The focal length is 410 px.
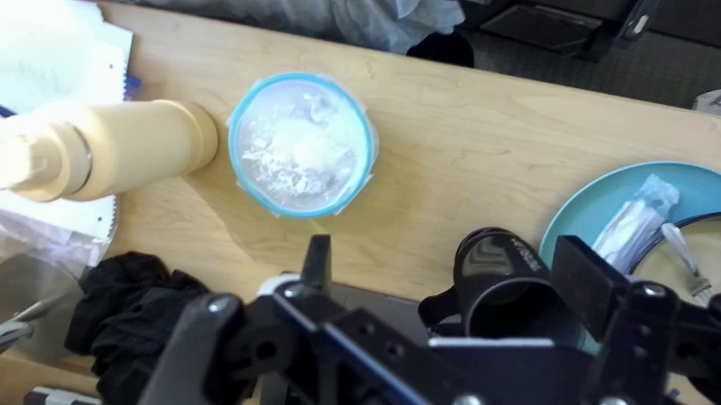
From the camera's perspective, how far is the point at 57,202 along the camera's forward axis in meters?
0.59

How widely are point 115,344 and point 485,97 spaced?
58.6 centimetres

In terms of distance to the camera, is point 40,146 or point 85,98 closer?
point 40,146

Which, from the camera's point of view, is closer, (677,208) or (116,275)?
(677,208)

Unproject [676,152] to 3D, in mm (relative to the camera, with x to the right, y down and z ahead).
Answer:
(375, -62, 496)

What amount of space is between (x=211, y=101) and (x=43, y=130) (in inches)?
9.58

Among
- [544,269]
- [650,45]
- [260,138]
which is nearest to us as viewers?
[544,269]

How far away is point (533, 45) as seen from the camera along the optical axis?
122.4cm

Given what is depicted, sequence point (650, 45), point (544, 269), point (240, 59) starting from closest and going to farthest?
point (544, 269)
point (240, 59)
point (650, 45)

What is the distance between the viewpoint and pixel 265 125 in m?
0.48

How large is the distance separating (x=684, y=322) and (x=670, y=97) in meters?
1.47

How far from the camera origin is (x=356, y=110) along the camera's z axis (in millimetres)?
450

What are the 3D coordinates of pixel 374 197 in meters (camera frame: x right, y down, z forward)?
(0.014, -0.009, 0.550)

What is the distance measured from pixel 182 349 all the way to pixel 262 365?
2.9cm

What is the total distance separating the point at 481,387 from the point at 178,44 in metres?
0.58

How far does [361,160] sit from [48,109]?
0.29m

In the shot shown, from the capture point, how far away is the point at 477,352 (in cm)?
9.4

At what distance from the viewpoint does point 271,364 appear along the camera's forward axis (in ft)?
0.38

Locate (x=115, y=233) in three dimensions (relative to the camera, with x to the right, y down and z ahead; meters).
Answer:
(-0.368, 0.044, 0.614)

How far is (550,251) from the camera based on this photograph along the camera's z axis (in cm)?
52.9

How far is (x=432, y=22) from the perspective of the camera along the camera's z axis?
0.47m

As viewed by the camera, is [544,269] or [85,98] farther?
[85,98]

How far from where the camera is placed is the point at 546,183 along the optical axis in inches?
20.48
